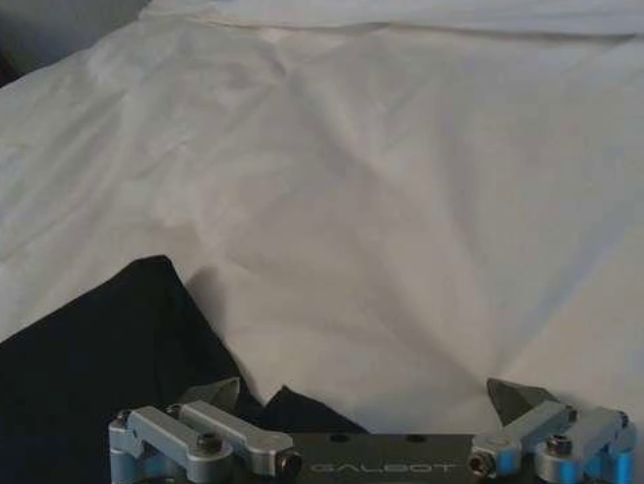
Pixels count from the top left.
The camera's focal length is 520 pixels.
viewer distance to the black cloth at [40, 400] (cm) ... 28
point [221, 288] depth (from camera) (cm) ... 31
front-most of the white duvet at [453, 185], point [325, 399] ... point [325, 399]
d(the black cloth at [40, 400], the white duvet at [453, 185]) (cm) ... 25
